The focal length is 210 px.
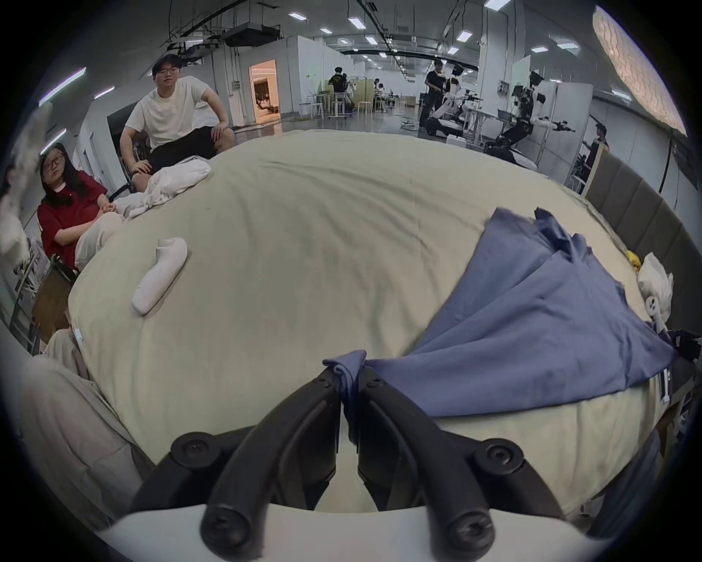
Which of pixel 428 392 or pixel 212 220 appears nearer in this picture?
pixel 428 392

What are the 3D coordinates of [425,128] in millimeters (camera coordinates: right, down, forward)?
(1351, -2790, 2938)

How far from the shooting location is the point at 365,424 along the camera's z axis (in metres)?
0.078

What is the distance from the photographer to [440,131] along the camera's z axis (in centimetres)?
273.2

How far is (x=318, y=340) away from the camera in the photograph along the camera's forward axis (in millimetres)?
180

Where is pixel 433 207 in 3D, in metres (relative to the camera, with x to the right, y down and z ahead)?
(0.145, -0.132, 0.333)

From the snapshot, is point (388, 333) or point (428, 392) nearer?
point (428, 392)

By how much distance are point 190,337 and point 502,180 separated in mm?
818

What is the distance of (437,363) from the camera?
0.147m

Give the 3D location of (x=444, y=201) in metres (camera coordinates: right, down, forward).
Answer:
(0.178, -0.153, 0.351)

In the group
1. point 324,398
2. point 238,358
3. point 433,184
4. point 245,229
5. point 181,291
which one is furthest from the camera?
point 433,184

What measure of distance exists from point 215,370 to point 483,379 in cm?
23.6

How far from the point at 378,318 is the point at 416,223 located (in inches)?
6.90

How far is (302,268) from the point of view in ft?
0.771

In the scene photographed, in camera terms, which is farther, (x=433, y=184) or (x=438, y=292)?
(x=433, y=184)

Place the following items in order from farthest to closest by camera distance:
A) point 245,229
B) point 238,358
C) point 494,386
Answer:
point 245,229 → point 238,358 → point 494,386

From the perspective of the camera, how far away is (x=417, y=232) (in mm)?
280

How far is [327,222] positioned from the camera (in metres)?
0.296

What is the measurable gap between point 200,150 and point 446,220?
156.4cm

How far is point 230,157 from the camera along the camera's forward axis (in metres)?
0.612

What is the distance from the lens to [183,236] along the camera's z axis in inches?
11.24

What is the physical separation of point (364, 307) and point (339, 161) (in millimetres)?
449
